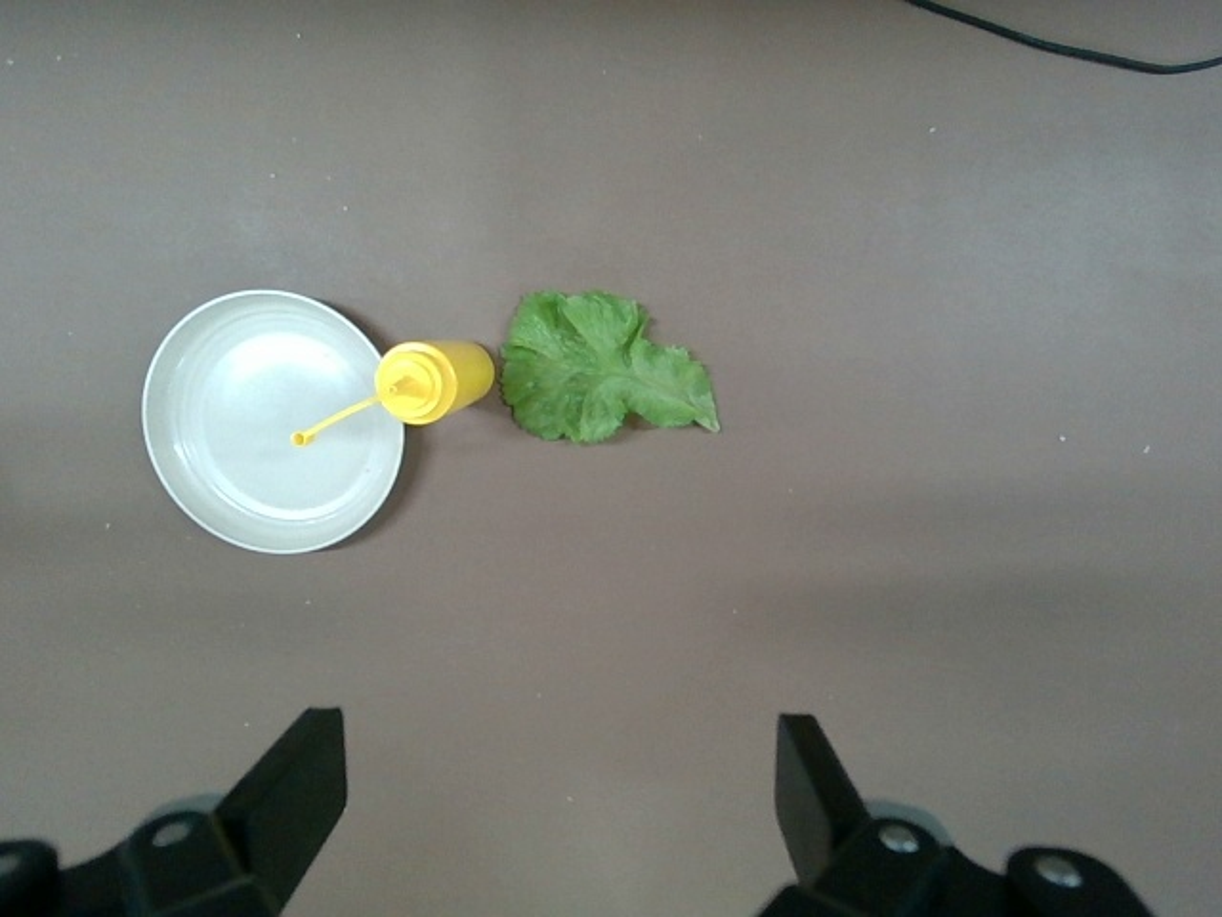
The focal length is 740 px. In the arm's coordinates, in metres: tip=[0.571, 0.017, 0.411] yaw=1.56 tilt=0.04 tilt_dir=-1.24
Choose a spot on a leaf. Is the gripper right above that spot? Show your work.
Leaf: at (583, 367)
Going straight down, the gripper lands at: (616, 470)
Gap right in the picture ≈ -0.024 m
Gap up in the picture ≈ 0.079 m
Picture right, in the arm's axes = (cos(yaw), sin(yaw)) = (cos(1.56), sin(1.56)) = (0.011, 1.000)
Picture up, in the arm's axes = (-sin(yaw), cos(yaw)) = (-1.000, 0.011)
Move = gap right × picture right + gap up × picture up = -0.024 × (0.011, 1.000) + 0.079 × (-1.000, 0.011) = (-0.079, -0.023) m
New position = tip + move = (0.571, 0.017) + (-0.079, -0.023) = (0.492, -0.006) m
Length of the move = √((-0.079)² + (-0.023)²) = 0.082 m
Lined up (within 0.02 m)? 0.082 ≥ 0.02, so no
